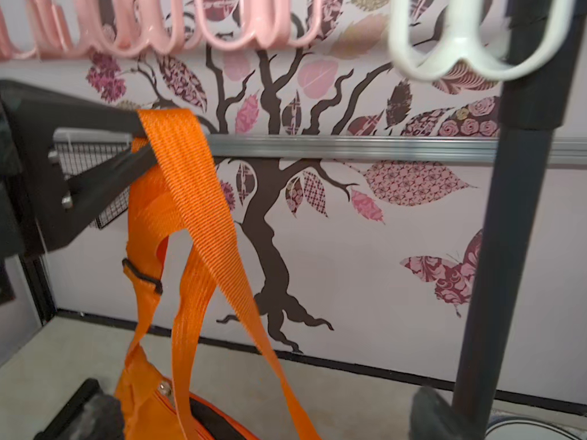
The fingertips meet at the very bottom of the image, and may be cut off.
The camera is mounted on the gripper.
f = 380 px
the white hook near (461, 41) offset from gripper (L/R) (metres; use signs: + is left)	-0.083
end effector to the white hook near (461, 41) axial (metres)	0.115
